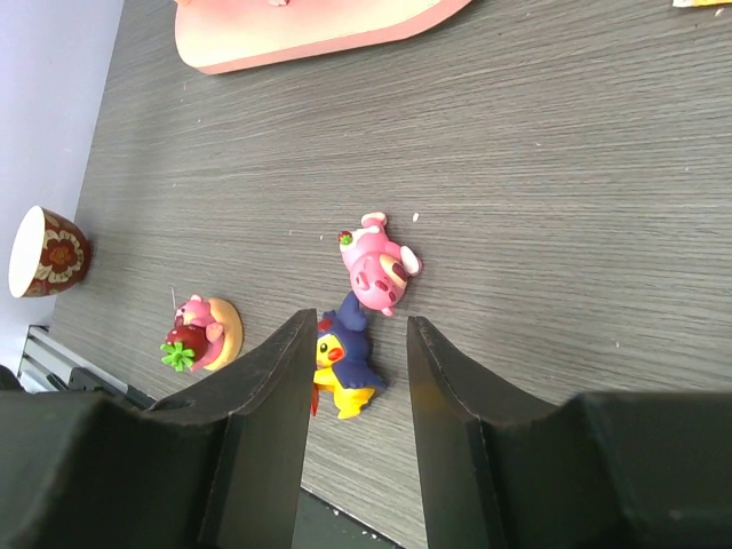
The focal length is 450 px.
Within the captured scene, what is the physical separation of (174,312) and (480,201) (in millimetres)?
321

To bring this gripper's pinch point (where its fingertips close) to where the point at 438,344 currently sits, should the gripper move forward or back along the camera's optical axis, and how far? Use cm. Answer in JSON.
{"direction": "back", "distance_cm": 3.6}

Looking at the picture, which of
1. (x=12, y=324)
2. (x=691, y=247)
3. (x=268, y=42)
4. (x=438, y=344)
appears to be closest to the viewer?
(x=438, y=344)

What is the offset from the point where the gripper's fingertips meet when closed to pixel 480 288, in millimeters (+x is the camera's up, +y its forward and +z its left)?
(10, 98, -65)

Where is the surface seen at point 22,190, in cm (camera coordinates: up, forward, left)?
(12.2, 64.6, 50.4)

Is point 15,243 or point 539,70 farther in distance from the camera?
point 15,243

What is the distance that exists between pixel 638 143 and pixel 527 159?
5.3 cm

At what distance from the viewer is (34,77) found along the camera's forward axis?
643mm

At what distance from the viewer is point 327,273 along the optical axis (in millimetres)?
320

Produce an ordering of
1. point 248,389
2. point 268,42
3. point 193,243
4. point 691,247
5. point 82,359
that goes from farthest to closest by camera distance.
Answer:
1. point 82,359
2. point 193,243
3. point 268,42
4. point 691,247
5. point 248,389

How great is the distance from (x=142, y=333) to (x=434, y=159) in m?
0.362

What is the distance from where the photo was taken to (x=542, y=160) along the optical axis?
0.779ft

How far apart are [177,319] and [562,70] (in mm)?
319

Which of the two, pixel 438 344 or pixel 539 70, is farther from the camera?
pixel 539 70

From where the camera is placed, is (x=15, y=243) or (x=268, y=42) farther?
(x=15, y=243)

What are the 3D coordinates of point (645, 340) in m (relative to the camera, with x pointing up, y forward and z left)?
(-0.029, 0.196, -0.123)

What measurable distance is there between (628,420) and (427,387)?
0.071 m

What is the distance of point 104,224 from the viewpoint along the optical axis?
1.884 ft

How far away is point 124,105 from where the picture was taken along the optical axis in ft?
1.963

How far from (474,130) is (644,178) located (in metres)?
0.097

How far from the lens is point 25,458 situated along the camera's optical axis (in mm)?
31

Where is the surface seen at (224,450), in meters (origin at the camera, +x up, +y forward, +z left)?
(-0.022, 0.056, 0.018)

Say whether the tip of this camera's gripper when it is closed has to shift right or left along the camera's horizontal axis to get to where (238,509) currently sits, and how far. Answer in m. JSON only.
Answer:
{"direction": "left", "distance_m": 0.017}

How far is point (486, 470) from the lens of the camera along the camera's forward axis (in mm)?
56

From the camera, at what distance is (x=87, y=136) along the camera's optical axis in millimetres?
701

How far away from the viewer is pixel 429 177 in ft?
0.918

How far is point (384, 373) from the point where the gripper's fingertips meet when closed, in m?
0.135
